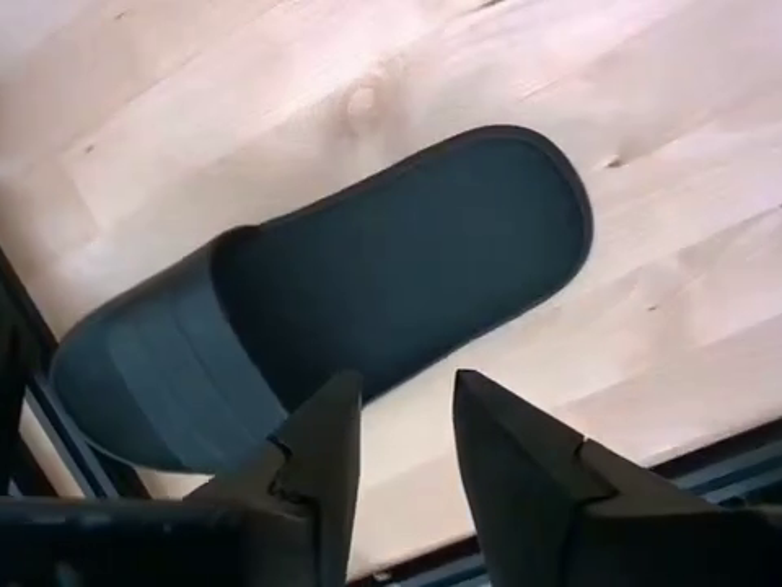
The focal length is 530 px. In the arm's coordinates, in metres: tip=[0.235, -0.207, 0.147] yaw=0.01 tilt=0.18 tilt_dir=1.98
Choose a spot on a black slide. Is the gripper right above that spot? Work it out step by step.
Black slide: pixel (362, 284)
Spot straight below the gripper: (387, 290)
Offset right in the picture ≈ -0.011 m
Offset up in the picture ≈ 0.003 m
Picture right, in the arm's axes = (cos(yaw), sin(yaw)) = (cos(0.01), sin(0.01)) = (1.000, 0.010)
Picture up, in the arm's axes = (-sin(yaw), cos(yaw)) = (-0.010, 1.000)
Move = offset right × picture right + offset up × picture up = -0.011 × (1.000, 0.010) + 0.003 × (-0.010, 1.000) = (-0.011, 0.003) m
New position = tip + move = (0.235, -0.207) + (-0.011, 0.003) = (0.224, -0.204) m
Length of the move = √((-0.011)² + 0.003²) = 0.011 m
Lined up (within 0.02 m)? 0.011 < 0.02, so yes
